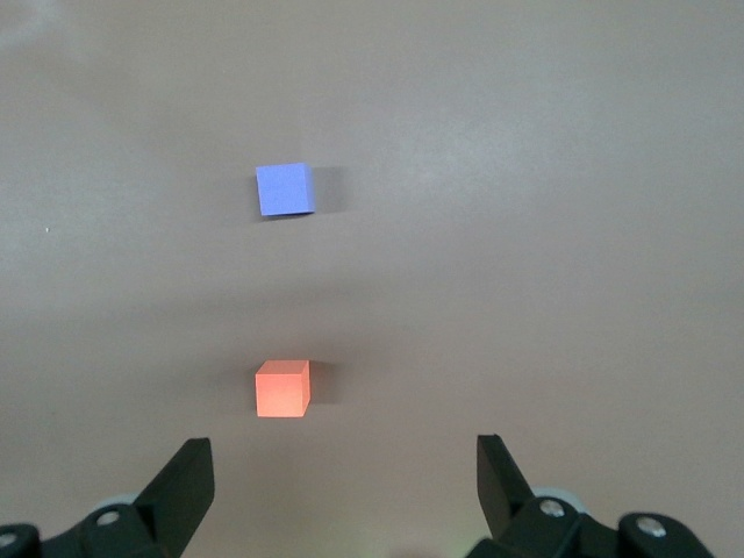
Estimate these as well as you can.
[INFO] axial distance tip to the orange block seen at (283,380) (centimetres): 41.5
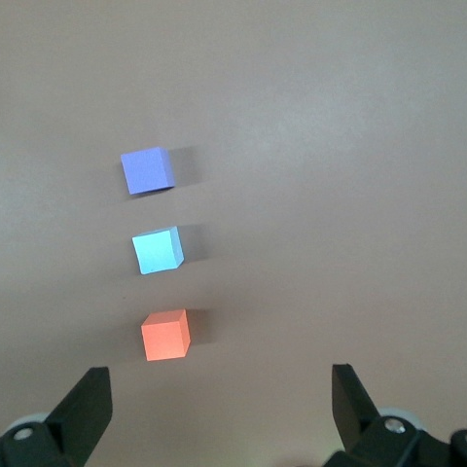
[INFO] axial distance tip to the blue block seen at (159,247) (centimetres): 41.2
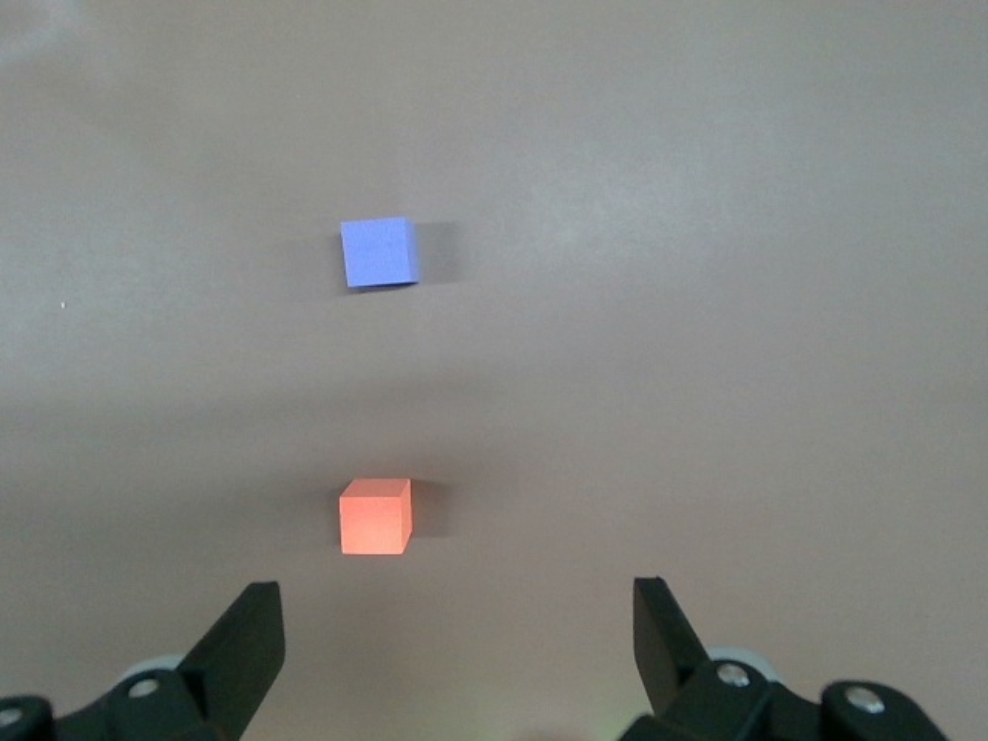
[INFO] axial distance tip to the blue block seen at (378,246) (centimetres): 40.5
